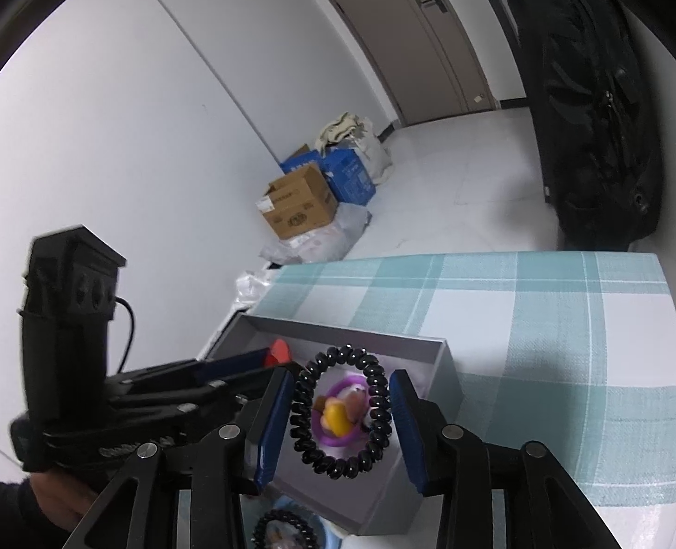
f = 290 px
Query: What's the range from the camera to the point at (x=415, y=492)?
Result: 10.7 cm.
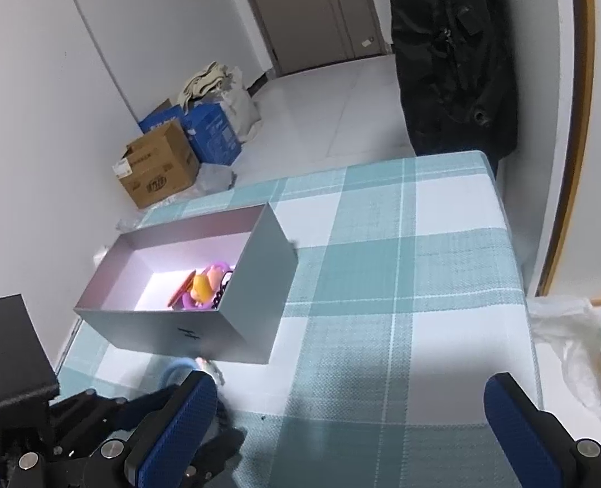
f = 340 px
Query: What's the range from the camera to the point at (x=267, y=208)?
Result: 24.6 cm.
